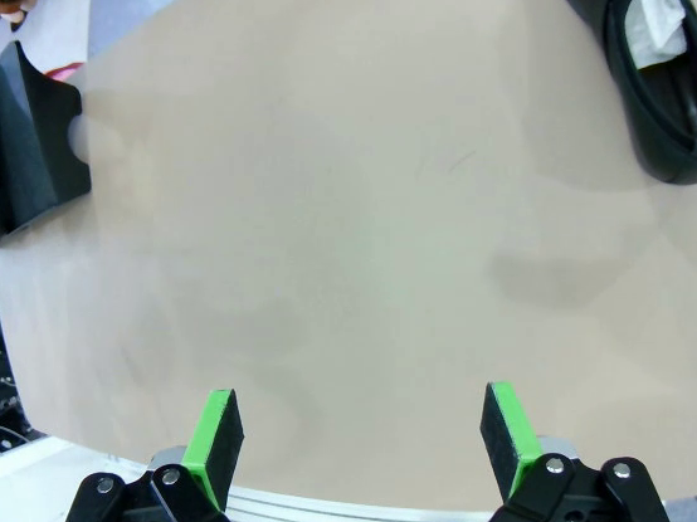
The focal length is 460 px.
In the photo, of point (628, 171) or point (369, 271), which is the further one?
point (369, 271)

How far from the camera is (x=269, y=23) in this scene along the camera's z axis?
1.345 ft

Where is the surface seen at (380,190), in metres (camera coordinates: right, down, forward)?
(0.027, -0.060, 0.383)

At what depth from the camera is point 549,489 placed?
81mm

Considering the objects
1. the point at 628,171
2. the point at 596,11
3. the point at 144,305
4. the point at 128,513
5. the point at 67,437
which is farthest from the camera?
the point at 67,437

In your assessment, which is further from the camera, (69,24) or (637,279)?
(69,24)

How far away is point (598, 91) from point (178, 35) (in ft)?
1.458

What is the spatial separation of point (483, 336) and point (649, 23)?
0.881 ft

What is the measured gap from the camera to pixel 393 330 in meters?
0.393

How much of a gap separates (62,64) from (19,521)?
88.44 inches

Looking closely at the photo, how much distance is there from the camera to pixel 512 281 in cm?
34.5

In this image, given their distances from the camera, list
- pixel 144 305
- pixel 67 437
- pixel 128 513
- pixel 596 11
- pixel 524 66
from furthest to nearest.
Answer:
pixel 67 437 → pixel 144 305 → pixel 524 66 → pixel 596 11 → pixel 128 513

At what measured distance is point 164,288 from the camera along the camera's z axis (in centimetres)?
50.9

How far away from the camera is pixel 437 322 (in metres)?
0.375

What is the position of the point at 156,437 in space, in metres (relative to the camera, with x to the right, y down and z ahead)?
(-0.264, 0.241, 0.556)

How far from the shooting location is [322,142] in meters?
0.401

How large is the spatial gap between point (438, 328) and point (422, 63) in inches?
8.82

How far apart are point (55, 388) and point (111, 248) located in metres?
0.345

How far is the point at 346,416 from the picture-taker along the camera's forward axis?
424mm

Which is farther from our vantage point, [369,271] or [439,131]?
[369,271]

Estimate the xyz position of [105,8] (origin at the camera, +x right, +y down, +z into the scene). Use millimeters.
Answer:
(-1205, -1248, 1782)

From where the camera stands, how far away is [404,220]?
1.240ft

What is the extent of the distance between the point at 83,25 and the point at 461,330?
2.504m
